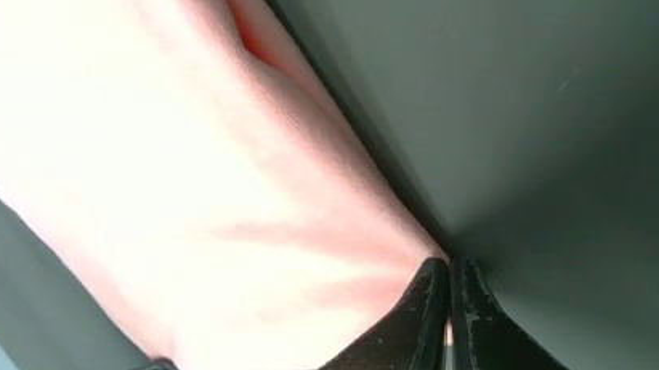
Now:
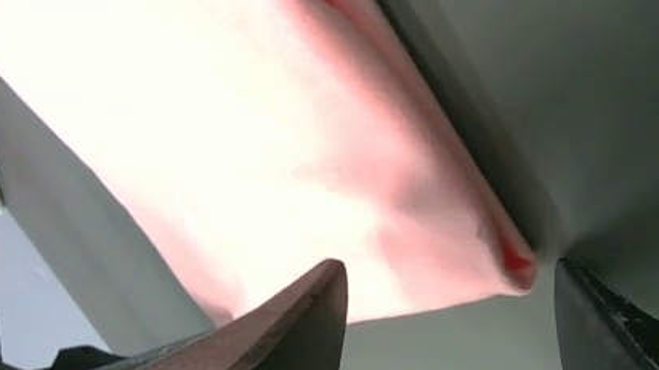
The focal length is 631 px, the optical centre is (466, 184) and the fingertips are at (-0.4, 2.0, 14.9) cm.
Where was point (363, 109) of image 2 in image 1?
[311, 167]
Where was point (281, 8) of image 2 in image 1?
[230, 76]
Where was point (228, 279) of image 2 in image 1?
[161, 324]
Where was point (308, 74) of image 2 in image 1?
[257, 137]
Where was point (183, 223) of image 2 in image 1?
[114, 268]
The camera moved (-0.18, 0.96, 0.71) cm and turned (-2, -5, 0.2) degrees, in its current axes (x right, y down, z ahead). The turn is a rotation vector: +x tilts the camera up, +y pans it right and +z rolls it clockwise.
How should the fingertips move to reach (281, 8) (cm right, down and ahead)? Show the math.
Match in image 1: (230, 76)
Lens distortion: small
With the camera's turn undone = (230, 76) rotated by (2, 5, -0.2) degrees = (289, 57)
Shift in y = 57 - 8 = 49 px
Pixels from centre = 57 - 184 = -127 px
Depth = (focal length · move down - pixels from centre · move ahead) / shift = (631 · 0.96 - (-127) · 0.71) / 49 = (605.76 - (-90.17)) / 49 = 695.93 / 49 = 14.2 cm
Right of the camera = (x - centre x) · depth / focal length = (281 - 466) · 14.2 / 631 = -4.2 cm
Down from the camera = (y - centre y) · depth / focal length = (8 - 184) · 14.2 / 631 = -4.0 cm
From the fingertips = (right, down, depth) - fingertips = (-4.2, -4.0, 14.2) - (-0.4, 2.0, 14.9) = (-3.8, -6.0, -0.7) cm
Between the fingers? no
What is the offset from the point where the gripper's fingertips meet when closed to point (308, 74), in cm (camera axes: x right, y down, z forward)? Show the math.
Match in image 1: (257, 137)
Lens distortion: small
With the camera's turn undone = (257, 137) rotated by (2, 5, -0.2) degrees = (316, 117)
Shift in y = 117 - 74 = 43 px
Pixels from centre = 117 - 184 = -67 px
Depth = (focal length · move down - pixels from centre · move ahead) / shift = (631 · 0.96 - (-67) · 0.71) / 43 = (605.76 - (-47.57)) / 43 = 653.33 / 43 = 15.2 cm
Right of the camera = (x - centre x) · depth / focal length = (308 - 466) · 15.2 / 631 = -3.8 cm
Down from the camera = (y - centre y) · depth / focal length = (74 - 184) · 15.2 / 631 = -2.6 cm
From the fingertips = (right, down, depth) - fingertips = (-3.8, -2.6, 15.2) - (-0.4, 2.0, 14.9) = (-3.4, -4.6, 0.3) cm
Between the fingers? no
